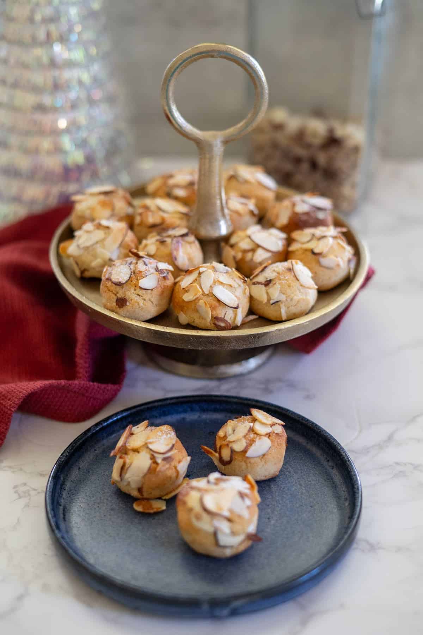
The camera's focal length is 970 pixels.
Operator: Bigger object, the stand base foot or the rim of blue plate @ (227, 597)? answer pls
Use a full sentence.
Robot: Looking at the stand base foot and the rim of blue plate @ (227, 597), the one that is larger in reality is the rim of blue plate.
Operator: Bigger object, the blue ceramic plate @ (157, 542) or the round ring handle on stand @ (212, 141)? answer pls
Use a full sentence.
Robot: Looking at the blue ceramic plate @ (157, 542) and the round ring handle on stand @ (212, 141), the one that is larger in reality is the blue ceramic plate.
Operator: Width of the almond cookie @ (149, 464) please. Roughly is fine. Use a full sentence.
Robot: The width across the almond cookie @ (149, 464) works out to 4 cm.
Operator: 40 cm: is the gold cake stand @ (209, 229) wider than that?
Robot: no
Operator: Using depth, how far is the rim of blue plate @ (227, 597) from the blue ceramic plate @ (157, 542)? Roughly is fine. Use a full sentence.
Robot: Measured in 3D, the distance from the rim of blue plate @ (227, 597) to the blue ceramic plate @ (157, 542) is 6 cm.
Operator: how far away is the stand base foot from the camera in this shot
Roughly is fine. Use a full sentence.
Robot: The camera sees the stand base foot at a depth of 64 cm.
